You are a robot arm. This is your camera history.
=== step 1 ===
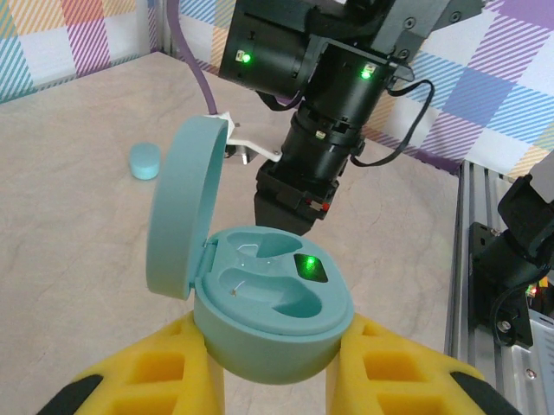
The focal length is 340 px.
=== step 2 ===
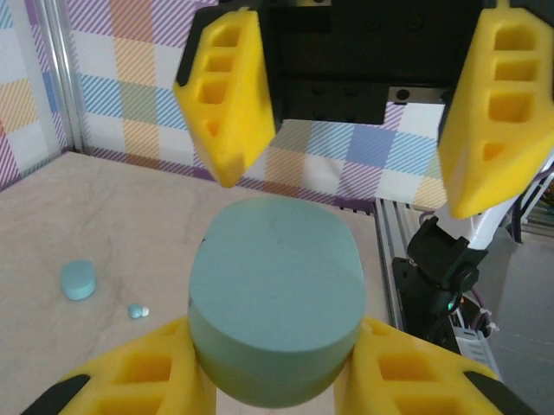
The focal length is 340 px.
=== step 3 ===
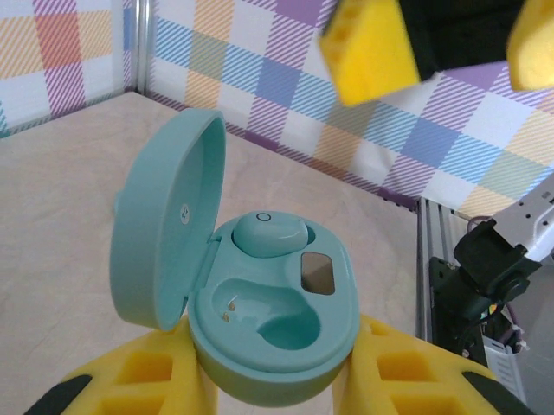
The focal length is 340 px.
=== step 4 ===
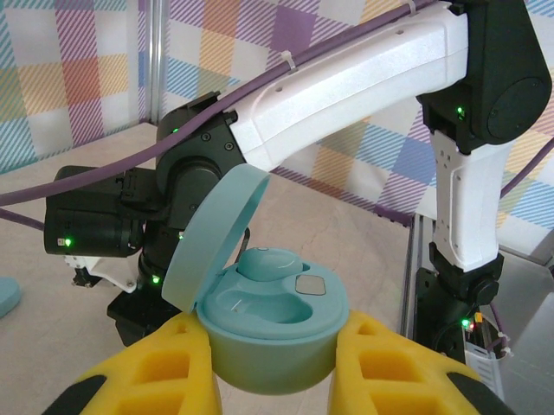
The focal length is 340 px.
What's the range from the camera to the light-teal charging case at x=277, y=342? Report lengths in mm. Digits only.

73

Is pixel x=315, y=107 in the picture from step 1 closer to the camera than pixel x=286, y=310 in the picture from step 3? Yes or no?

No

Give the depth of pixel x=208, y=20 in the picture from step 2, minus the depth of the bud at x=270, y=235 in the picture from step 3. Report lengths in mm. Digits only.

37

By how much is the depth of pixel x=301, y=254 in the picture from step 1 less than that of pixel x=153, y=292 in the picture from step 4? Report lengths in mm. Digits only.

216

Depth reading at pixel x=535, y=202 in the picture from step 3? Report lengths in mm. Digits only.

390

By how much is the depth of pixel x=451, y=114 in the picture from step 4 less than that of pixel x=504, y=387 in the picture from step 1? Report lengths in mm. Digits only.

49

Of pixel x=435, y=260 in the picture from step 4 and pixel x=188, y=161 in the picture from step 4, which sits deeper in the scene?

pixel x=435, y=260 in the picture from step 4

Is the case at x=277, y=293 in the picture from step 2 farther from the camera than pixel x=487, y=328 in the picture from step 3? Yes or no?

No

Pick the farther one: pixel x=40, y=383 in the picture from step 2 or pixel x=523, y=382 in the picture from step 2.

pixel x=523, y=382 in the picture from step 2

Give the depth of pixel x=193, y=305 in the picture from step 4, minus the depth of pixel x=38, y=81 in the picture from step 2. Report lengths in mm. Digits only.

-618

